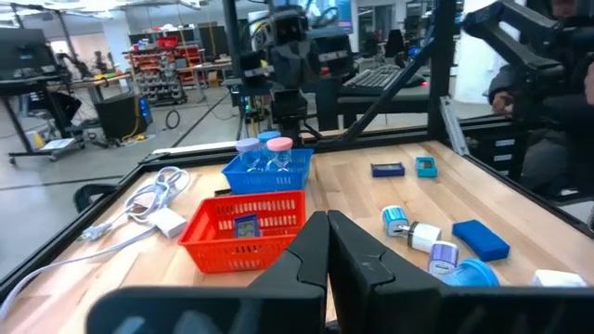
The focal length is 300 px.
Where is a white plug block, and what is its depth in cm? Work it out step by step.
Location: (165, 219)
Edge pixels: (160, 230), (174, 212)
Size in pixels = √((174 − 160)² + (230 − 212)²) = 23 px
Actual size ≈ 3.4 cm
Depth = focal length × actual size / size in pixels = 300 × 3.4 / 23 = 44.3 cm
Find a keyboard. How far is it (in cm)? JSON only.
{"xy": [369, 82], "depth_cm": 105.4}
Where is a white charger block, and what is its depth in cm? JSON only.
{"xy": [553, 278], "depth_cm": 28.6}
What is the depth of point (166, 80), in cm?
473.5
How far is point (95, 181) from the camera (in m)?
2.97
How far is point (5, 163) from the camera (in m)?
3.63
